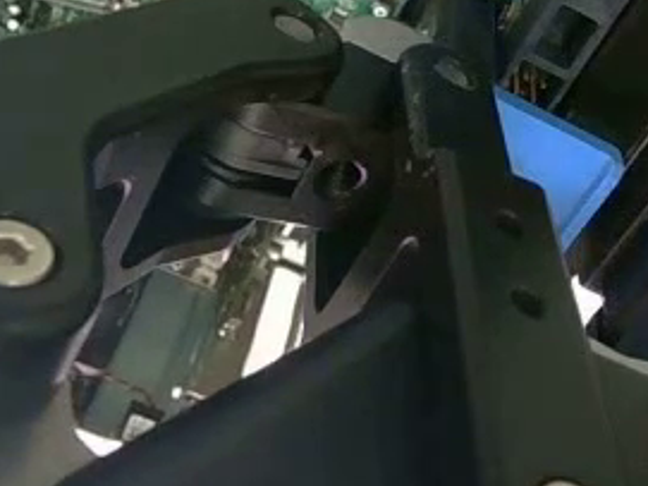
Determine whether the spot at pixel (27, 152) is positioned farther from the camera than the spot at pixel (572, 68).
No.
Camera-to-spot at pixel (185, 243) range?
The spot at pixel (185, 243) sits about 115 millimeters away.
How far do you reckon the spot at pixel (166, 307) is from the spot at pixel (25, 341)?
About 428 millimeters apart.
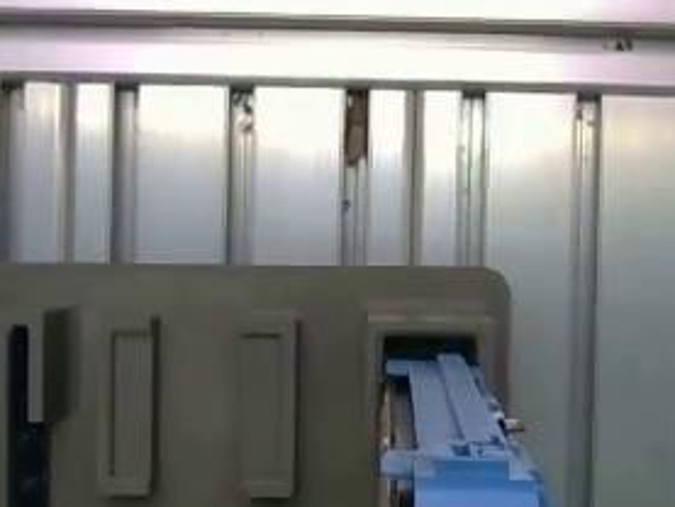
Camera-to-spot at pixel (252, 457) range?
The spot at pixel (252, 457) sits about 321 millimeters away.
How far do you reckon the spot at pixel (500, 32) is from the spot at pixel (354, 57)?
About 51 millimeters apart.
